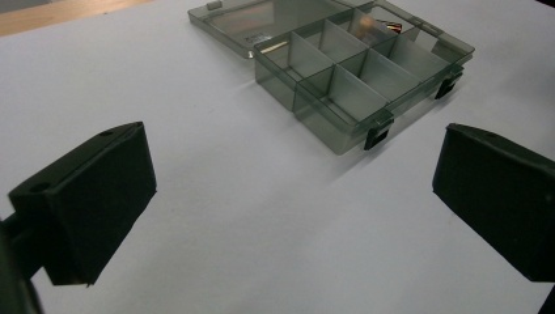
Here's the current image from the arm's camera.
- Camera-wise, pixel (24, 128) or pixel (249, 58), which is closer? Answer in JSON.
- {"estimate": "pixel (24, 128)"}
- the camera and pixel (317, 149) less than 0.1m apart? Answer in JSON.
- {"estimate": false}
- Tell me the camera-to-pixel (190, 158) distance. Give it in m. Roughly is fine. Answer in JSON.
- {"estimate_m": 0.24}
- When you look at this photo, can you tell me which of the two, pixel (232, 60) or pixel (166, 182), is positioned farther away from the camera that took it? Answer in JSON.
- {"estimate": "pixel (232, 60)"}
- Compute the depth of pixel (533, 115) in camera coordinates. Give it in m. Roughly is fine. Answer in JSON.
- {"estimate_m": 0.31}
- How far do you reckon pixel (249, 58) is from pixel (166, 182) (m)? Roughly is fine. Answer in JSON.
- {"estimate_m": 0.17}
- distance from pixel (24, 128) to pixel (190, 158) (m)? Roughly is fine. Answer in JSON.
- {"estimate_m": 0.15}
